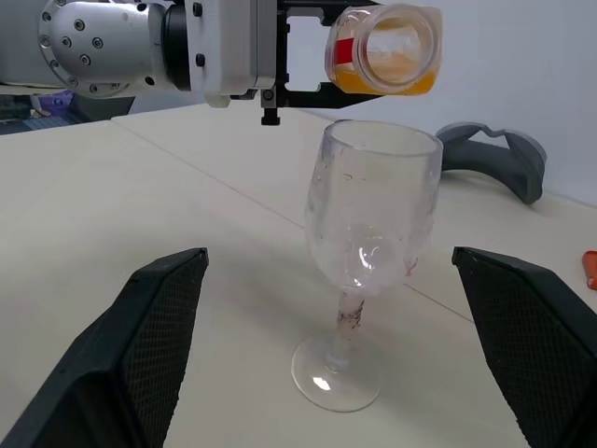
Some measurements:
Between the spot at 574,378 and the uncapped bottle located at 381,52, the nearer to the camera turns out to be the spot at 574,378.
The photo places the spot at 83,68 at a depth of 207 millimetres.
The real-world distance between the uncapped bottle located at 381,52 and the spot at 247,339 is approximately 210 millimetres.
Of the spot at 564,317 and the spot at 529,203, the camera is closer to the spot at 564,317.
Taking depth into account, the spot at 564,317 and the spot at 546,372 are 11 millimetres apart.
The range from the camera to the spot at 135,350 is 61 millimetres.
